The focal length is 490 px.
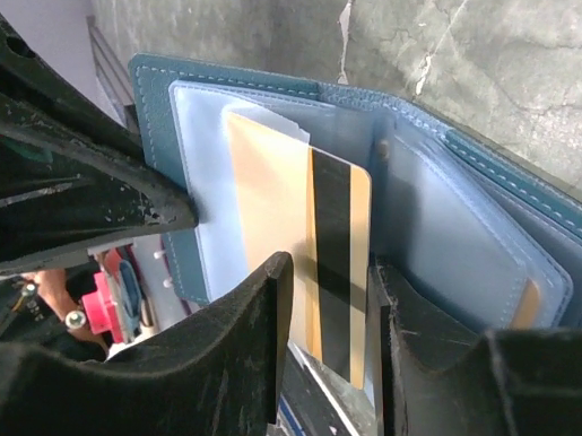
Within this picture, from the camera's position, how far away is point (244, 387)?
0.291 feet

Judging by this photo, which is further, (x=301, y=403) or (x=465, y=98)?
(x=301, y=403)

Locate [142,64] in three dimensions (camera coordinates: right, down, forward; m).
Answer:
(-0.043, -0.045, 0.148)

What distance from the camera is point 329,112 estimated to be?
13.2 centimetres

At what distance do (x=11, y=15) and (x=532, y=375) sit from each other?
0.682 meters

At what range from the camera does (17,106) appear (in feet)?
0.522

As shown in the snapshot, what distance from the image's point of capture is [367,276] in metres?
0.137

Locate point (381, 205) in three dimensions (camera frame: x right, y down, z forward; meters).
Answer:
(0.026, -0.004, 0.136)

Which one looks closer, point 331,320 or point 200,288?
point 331,320

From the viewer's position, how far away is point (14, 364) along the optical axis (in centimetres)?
3.6

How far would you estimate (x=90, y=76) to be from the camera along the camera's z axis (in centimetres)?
66.6

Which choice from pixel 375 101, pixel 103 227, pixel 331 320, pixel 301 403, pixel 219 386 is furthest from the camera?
pixel 301 403

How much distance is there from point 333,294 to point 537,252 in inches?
2.86

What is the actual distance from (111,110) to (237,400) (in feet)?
1.860

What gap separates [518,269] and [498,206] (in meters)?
0.014

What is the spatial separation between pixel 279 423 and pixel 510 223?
0.240 m

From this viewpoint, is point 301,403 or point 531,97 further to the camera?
point 301,403

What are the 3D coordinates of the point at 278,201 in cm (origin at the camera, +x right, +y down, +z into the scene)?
(-0.3, -0.5, 15.1)

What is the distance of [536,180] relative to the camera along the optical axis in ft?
0.311

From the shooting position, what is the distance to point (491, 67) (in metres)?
0.100

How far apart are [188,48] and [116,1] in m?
0.202

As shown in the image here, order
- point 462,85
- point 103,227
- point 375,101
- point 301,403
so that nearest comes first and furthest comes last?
point 462,85 → point 375,101 → point 103,227 → point 301,403

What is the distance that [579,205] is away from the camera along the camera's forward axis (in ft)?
0.288
